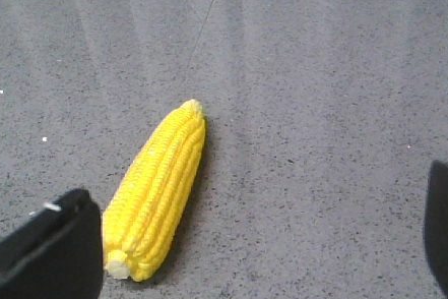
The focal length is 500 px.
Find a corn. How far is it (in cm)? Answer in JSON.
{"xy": [141, 217], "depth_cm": 33.0}
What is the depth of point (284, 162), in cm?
43.8
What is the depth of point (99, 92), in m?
0.539
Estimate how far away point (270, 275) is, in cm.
34.5
